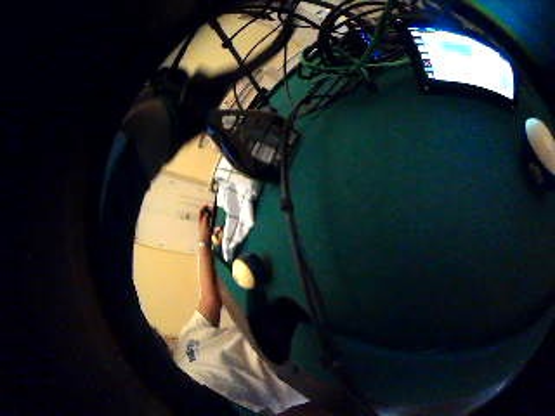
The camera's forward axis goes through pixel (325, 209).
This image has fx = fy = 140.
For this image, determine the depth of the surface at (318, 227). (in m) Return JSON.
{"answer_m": 0.154}
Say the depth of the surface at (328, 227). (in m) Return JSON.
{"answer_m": 0.145}
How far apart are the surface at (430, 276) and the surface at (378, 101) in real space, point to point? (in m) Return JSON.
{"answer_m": 0.197}
